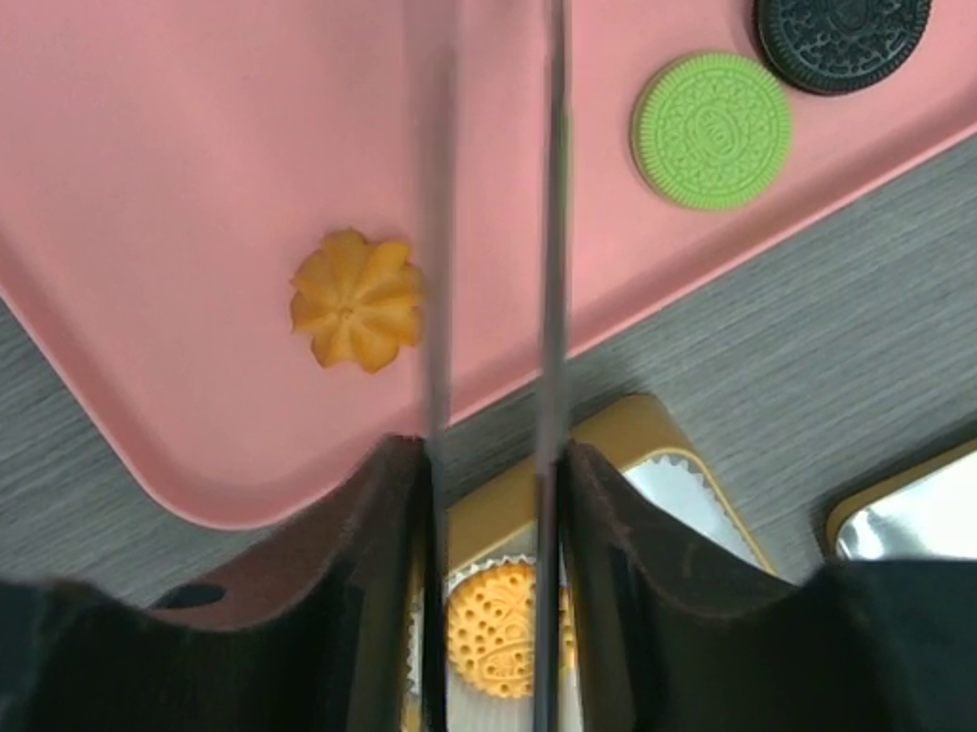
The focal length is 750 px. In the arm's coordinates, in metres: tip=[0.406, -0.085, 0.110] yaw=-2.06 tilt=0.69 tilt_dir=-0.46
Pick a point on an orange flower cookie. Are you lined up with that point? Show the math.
Orange flower cookie: at (356, 299)
Where the gripper would land if it went straight down: (498, 369)
Gap right in the image ≈ -0.042 m
Gap up in the image ≈ 0.023 m
Image right, in the arm's axes = (cos(yaw), sin(yaw)) = (cos(-2.06), sin(-2.06)) = (-0.470, -0.883)
Image up, in the arm's axes = (-sin(yaw), cos(yaw)) = (0.883, -0.470)
Move = gap right × image right + gap up × image up = -0.042 × (-0.470, -0.883) + 0.023 × (0.883, -0.470) = (0.040, 0.026) m
New position = tip + move = (0.406, -0.085) + (0.040, 0.026) = (0.446, -0.059) m
Distance to move = √(0.040² + 0.026²) = 0.048 m
Lined up (within 0.02 m)? 0.048 ≥ 0.02, so no
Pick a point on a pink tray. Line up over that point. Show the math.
Pink tray: at (128, 134)
Where the gripper would land if it went straight down: (498, 369)
Gap right in the image ≈ -0.110 m
Gap up in the image ≈ 0.071 m
Image right, in the arm's axes = (cos(yaw), sin(yaw)) = (cos(-2.06), sin(-2.06)) = (-0.470, -0.883)
Image up, in the arm's axes = (-sin(yaw), cos(yaw)) = (0.883, -0.470)
Move = gap right × image right + gap up × image up = -0.110 × (-0.470, -0.883) + 0.071 × (0.883, -0.470) = (0.114, 0.064) m
New position = tip + move = (0.406, -0.085) + (0.114, 0.064) = (0.520, -0.021) m
Distance to move = √(0.114² + 0.064²) = 0.131 m
Lined up before moving (within 0.02 m)? 0.131 ≥ 0.02, so no
